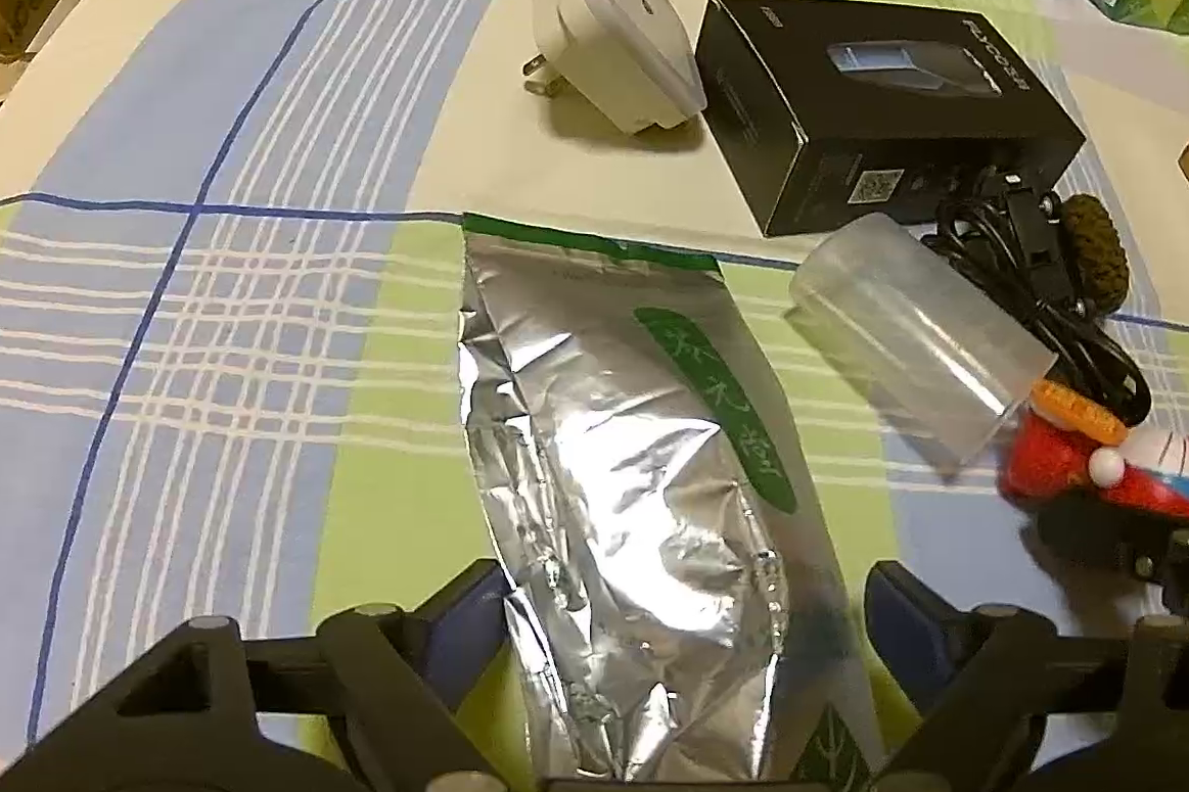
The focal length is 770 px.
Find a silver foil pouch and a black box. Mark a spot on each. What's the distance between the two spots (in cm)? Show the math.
Silver foil pouch: at (685, 638), depth ≈ 12.6 cm
Black box: at (843, 107), depth ≈ 21.7 cm
Offset across the image ≈ 13.6 cm
Depth offset = 21.7 - 12.6 = 9.1 cm
Straight-line distance = sqrt(offset across the image^2 + depth offset^2) = sqrt(13.6^2 + 9.1^2) = 16.4 cm
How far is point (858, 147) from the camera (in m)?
0.215
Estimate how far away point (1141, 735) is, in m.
0.061
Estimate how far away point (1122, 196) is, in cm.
30.9
